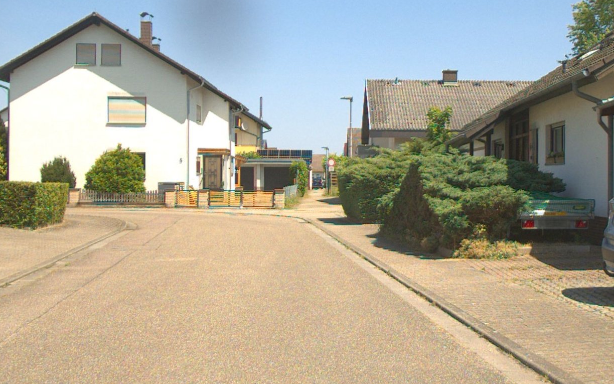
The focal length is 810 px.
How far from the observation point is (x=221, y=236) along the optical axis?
2163 centimetres

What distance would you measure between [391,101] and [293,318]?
38791 millimetres

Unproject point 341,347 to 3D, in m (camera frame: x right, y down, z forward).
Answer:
(0.32, 1.39, 7.61)

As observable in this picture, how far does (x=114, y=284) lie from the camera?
12.3 m

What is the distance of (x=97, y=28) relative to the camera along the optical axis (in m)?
43.1

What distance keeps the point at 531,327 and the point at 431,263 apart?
6.33 metres

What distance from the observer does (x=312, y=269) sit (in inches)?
551

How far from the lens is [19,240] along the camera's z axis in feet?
64.1

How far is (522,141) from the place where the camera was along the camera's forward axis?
981 inches

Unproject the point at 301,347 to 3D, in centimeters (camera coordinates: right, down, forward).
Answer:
(-5, 139, 763)

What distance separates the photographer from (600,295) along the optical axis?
10212mm

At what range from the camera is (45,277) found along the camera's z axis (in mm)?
13493

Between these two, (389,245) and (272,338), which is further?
(389,245)

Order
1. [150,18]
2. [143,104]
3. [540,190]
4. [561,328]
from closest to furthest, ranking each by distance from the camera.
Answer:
[561,328]
[540,190]
[143,104]
[150,18]

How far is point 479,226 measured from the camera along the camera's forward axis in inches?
652

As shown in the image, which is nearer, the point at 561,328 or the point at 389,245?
the point at 561,328

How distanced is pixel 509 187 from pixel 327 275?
6.21m

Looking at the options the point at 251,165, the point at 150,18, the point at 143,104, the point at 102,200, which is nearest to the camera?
the point at 102,200

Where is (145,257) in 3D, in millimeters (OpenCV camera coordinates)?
(-3207, 1231, 16399)

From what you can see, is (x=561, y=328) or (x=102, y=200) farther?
(x=102, y=200)

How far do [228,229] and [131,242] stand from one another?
5.01 metres

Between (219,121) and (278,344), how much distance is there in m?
41.1

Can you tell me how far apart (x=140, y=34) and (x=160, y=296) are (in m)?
37.3
